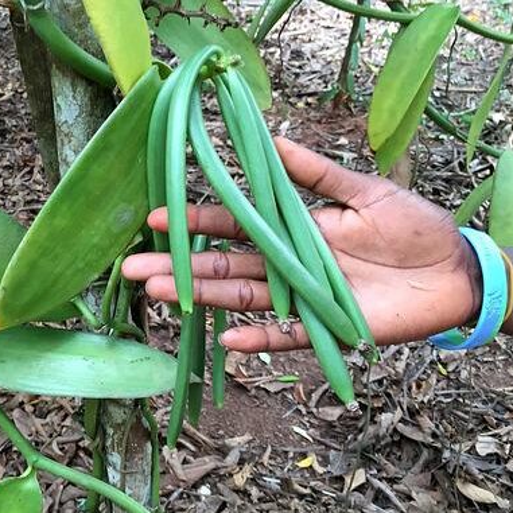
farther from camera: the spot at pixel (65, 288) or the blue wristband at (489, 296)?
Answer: blue wristband at (489, 296)
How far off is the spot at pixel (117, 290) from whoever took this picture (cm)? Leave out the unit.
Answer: 74.3
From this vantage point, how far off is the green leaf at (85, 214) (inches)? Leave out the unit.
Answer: 24.7
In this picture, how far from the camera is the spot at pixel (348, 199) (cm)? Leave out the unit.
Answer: 78.5
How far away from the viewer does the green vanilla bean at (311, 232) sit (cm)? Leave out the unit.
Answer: 63.7
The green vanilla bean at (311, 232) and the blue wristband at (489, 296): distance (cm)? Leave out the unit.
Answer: 23.4
